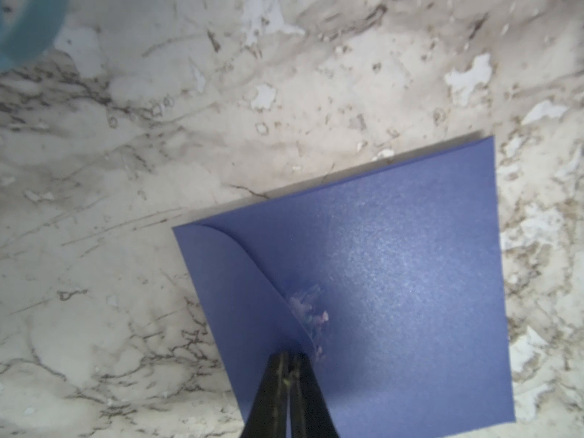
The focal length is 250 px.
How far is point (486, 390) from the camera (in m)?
0.100
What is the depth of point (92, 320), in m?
0.095
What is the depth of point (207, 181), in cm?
8.6
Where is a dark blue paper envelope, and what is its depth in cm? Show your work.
Location: (352, 271)
Edges: (222, 357), (502, 279)
Size in the image = sqrt((502 - 222)^2 + (357 - 279)^2) = 291 px
Actual size ≈ 11.0 cm
Depth = focal length * actual size / size in the image = 250 * 11.0 / 291 = 9.5 cm
